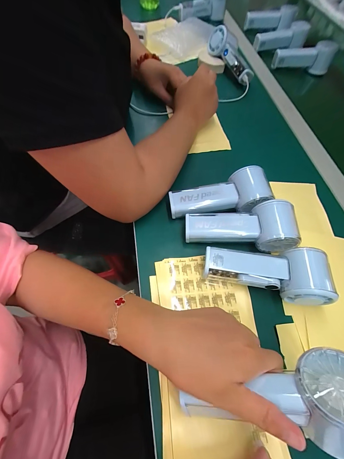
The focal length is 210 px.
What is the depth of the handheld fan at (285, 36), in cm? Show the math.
Edges: (254, 38), (308, 33)
Physical span ~ 15.4 cm
Span in the image = sqrt((308 - 254)**2 + (38 - 33)**2) = 54 px
Depth = focal length * physical span / span in the image = 210 * 15.4 / 54 = 59.9 cm
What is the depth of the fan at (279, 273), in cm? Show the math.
Edges: (204, 275), (332, 276)
Physical span ~ 15.9 cm
Span in the image = sqrt((332 - 204)**2 + (276 - 275)**2) = 128 px
Depth = focal length * physical span / span in the image = 210 * 15.9 / 128 = 26.1 cm
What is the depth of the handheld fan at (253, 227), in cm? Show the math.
Edges: (186, 242), (297, 222)
Physical span ~ 15.8 cm
Span in the image = sqrt((297 - 186)**2 + (242 - 222)**2) = 113 px
Depth = focal length * physical span / span in the image = 210 * 15.8 / 113 = 29.4 cm
